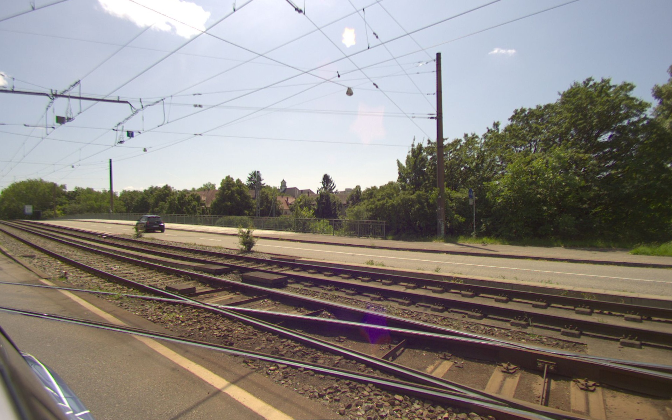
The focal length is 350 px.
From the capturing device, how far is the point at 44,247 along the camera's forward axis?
59.2 ft

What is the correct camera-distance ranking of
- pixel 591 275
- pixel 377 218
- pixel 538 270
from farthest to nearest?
1. pixel 377 218
2. pixel 538 270
3. pixel 591 275

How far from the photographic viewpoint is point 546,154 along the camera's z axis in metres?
21.1

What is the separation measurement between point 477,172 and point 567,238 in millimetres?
6486

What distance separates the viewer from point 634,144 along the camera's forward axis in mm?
21922

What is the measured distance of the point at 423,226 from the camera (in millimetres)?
23183

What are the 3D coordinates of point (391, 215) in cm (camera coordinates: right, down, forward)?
(424, 45, 2460)

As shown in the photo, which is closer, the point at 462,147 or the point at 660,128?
the point at 660,128

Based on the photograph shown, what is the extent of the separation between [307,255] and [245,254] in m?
2.48

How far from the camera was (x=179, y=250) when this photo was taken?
16448 mm

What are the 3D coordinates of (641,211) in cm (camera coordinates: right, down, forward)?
(1877, 15, 2113)

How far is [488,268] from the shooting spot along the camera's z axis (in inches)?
421

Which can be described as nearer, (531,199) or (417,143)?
(531,199)

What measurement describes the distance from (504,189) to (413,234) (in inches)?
235

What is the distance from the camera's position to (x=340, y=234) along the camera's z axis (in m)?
26.6

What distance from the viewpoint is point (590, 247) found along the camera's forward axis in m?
16.6

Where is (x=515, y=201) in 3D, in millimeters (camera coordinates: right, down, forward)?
(10708, -398, 20245)

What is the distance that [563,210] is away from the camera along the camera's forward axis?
21283 millimetres

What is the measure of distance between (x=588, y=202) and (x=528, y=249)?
23.9 feet

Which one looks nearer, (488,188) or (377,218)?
(488,188)

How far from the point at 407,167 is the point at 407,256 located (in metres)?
12.8

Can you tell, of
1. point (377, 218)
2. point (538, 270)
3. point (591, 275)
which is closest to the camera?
point (591, 275)

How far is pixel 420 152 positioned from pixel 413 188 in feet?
9.91
